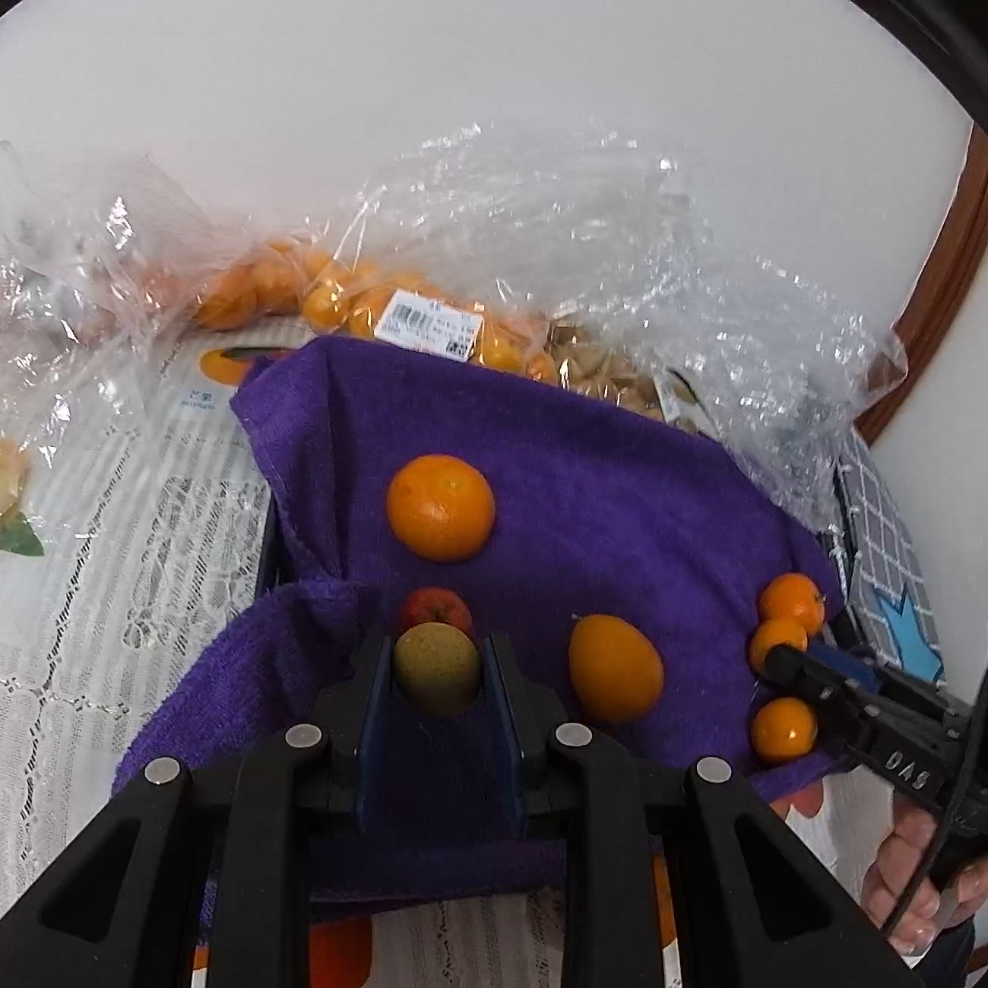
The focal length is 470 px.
**Question:** Suppose you list the objects from nearest to farthest relative to the camera. Is the round greenish-brown fruit at (x=436, y=673) listed earlier than the orange at (x=441, y=508)?
**Answer:** yes

**Question:** If both were the same real size, which would look bigger in the photo: the orange at (x=441, y=508) or the round greenish-brown fruit at (x=436, y=673)?
**Answer:** the round greenish-brown fruit

